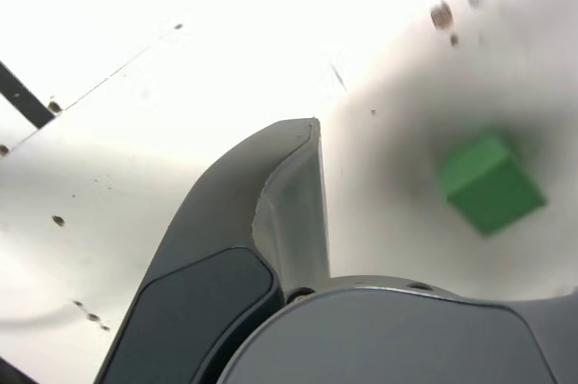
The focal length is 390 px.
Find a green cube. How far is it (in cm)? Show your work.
Pixel: (489, 182)
Edge pixels: (460, 147), (512, 222)
Apparent span = sqrt((512 - 460)^2 + (222 - 147)^2) = 91 px
True span ≈ 5.2 cm
Distance from the camera = focal length * true span / apparent span = 390 * 5.2 / 91 = 22.3 cm
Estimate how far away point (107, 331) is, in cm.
38.0
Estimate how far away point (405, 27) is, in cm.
21.1
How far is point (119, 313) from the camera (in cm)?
36.4
